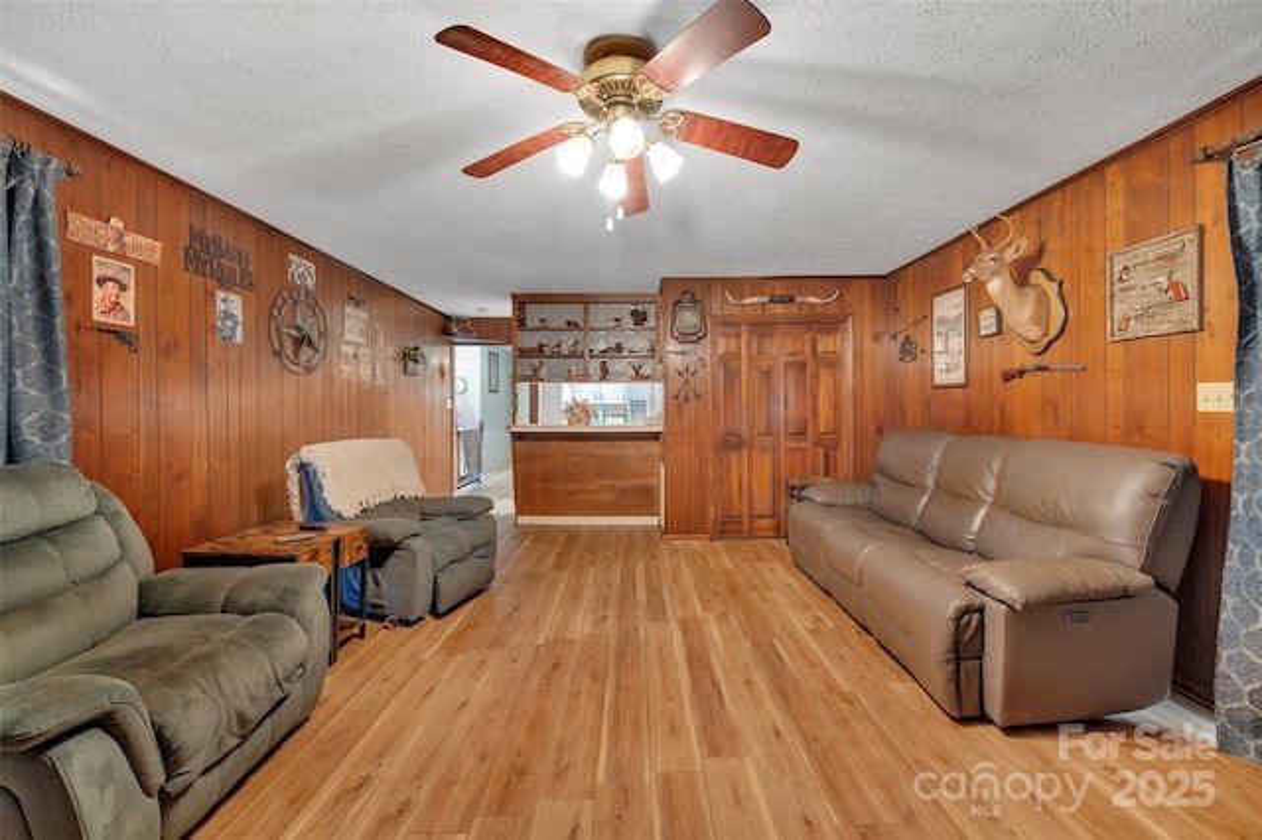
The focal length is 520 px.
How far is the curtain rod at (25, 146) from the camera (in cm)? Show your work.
Edges: (0, 134), (82, 176)
True span ~ 35.8 cm
Span in the image = sqrt((82 - 0)**2 + (176 - 134)**2) = 92 px
Distance = focal length * true span / span in the image = 520 * 35.8 / 92 = 202.3 cm
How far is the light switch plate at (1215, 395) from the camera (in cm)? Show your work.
Edges: (1195, 397), (1234, 397)
True span ~ 15.6 cm
Span in the image = 1234 - 1195 = 39 px
Distance = focal length * true span / span in the image = 520 * 15.6 / 39 = 208.0 cm
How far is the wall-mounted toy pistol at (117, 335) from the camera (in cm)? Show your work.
Edges: (94, 326), (138, 352)
True span ~ 23.7 cm
Span in the image = sqrt((138 - 94)**2 + (352 - 326)**2) = 51 px
Distance = focal length * true span / span in the image = 520 * 23.7 / 51 = 241.6 cm
